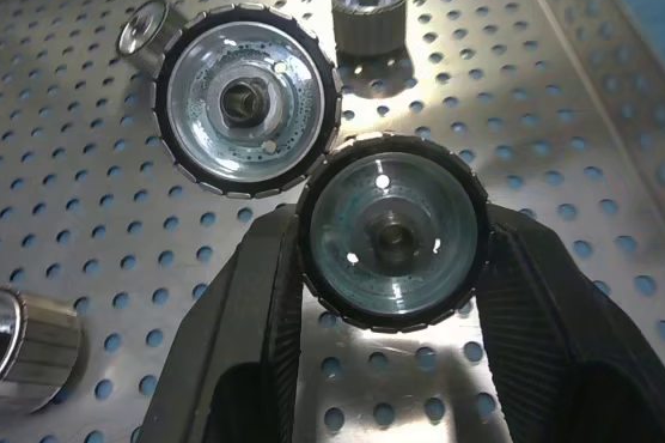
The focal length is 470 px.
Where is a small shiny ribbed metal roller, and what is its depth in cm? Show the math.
Pixel: (367, 10)
Edges: (334, 19), (404, 19)
Size in pixels = 404 − 334 = 70 px
Physical size ≈ 3.2 cm
Depth = focal length × physical size / size in pixels = 470 × 3.2 / 70 = 21.5 cm
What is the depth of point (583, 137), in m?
0.18
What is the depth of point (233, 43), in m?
0.10
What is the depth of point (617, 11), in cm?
17.4
